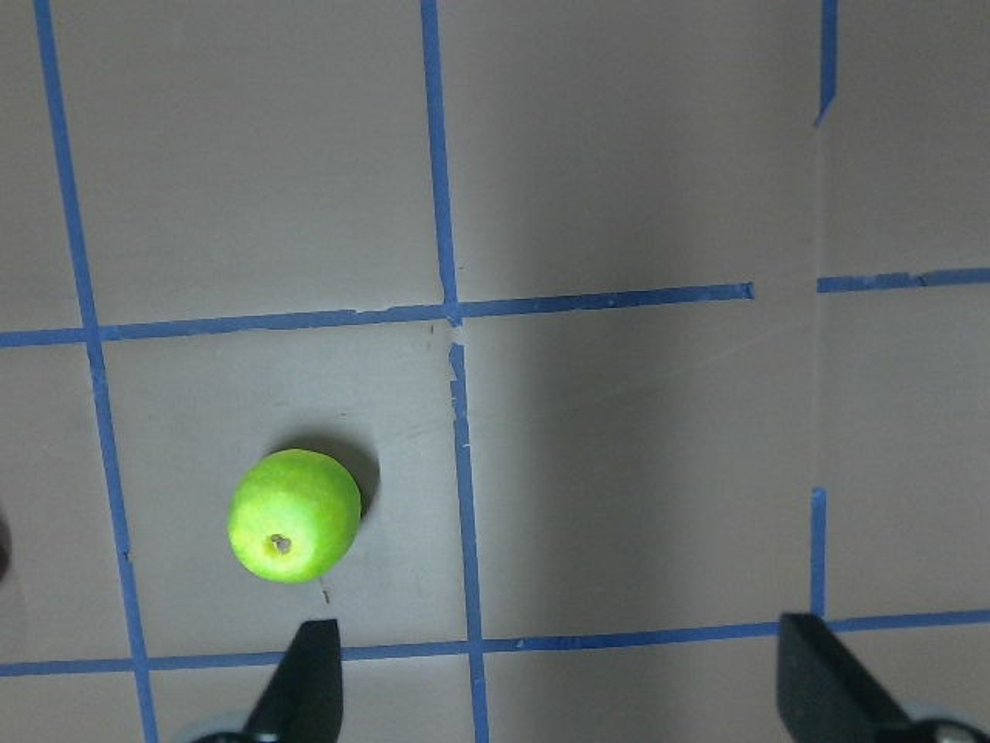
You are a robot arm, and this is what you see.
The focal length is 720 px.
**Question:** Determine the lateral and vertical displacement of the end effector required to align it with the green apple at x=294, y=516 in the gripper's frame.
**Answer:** 5.3 inches left, then 2.2 inches down

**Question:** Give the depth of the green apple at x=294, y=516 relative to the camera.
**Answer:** 16.6 inches

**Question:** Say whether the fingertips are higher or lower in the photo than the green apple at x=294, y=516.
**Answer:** lower

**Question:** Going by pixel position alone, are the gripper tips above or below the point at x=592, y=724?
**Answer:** above

